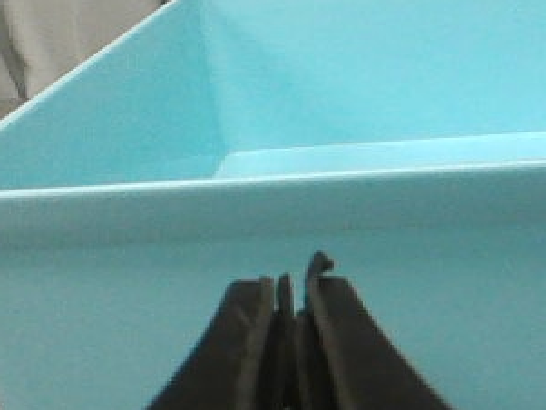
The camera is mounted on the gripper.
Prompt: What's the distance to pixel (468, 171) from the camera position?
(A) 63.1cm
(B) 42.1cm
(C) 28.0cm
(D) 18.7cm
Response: D

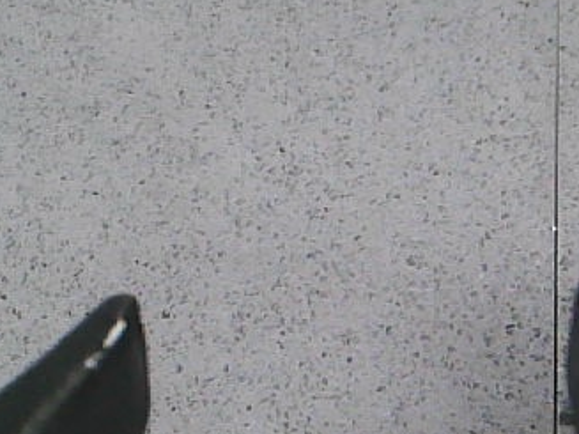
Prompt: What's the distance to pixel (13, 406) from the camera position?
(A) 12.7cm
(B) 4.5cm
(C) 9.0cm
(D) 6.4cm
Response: C

